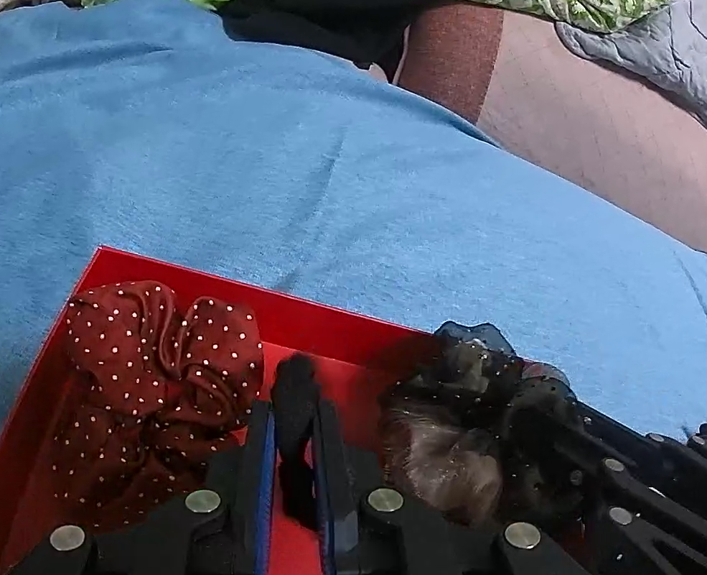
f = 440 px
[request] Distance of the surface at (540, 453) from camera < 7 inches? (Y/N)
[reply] Y
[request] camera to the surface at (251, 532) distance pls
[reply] approximately 6.8 centimeters
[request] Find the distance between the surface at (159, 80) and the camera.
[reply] approximately 33.9 centimeters
